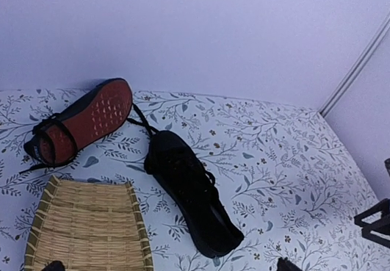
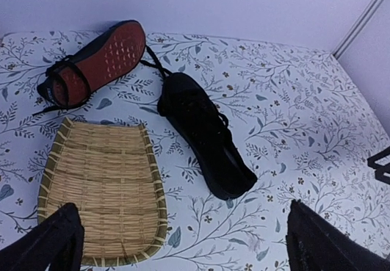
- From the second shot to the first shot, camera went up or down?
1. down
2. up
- 2. up
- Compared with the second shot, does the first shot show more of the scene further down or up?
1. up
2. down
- 1. up
